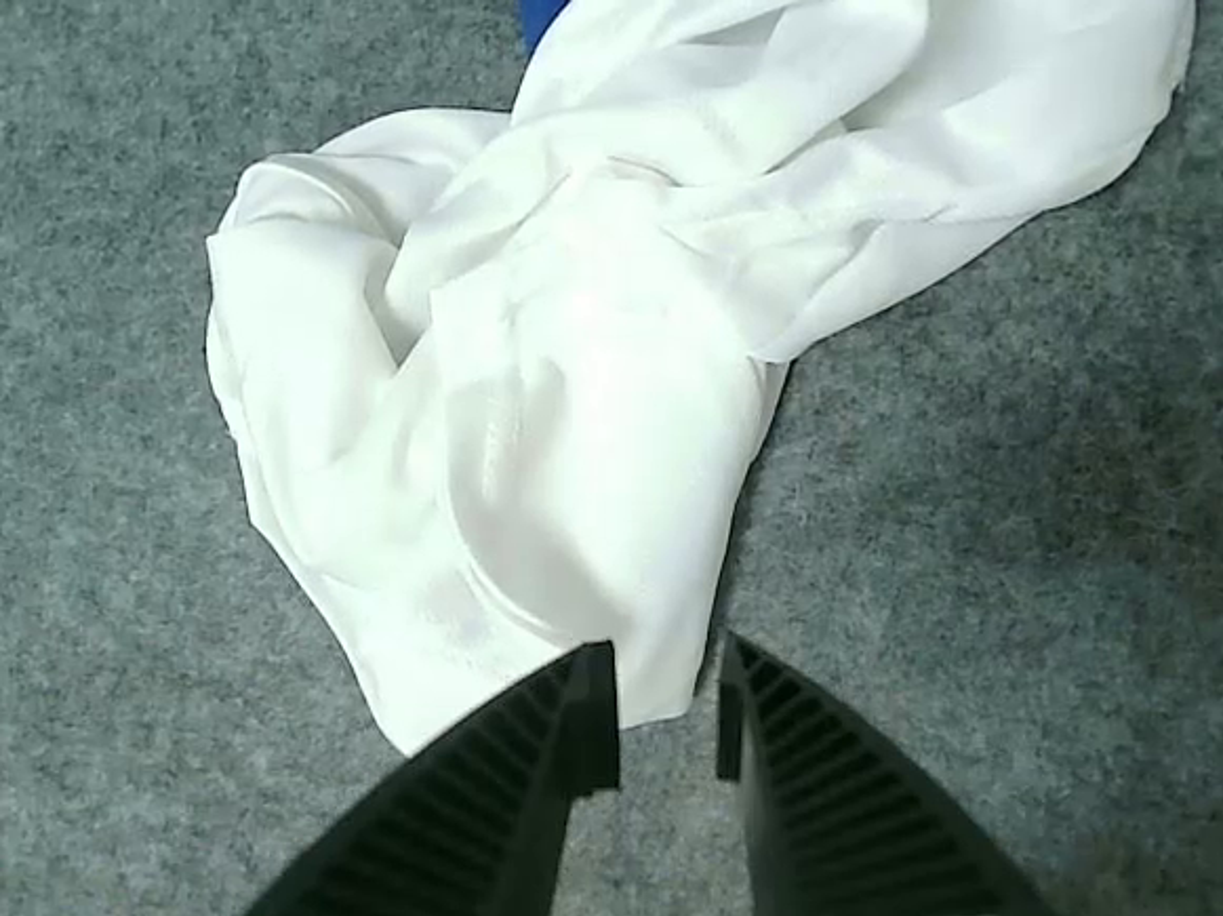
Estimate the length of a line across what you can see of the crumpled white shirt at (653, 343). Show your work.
Physical span ≈ 24.2 cm
Endpoints: (269, 541), (1186, 70)
Apparent span = sqrt((1186 - 269)^2 + (541 - 70)^2) = 1031 px
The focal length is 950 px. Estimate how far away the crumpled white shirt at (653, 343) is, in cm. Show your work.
Distance = focal length * physical span / apparent span = 950 * 24.2 / 1031 = 22.3 cm
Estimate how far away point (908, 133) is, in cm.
20.5
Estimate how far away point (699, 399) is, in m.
0.214
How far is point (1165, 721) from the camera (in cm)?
22.3
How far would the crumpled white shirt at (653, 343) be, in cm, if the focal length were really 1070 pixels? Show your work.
Distance = focal length * physical span / apparent span = 1070 * 24.2 / 1031 = 25.1 cm
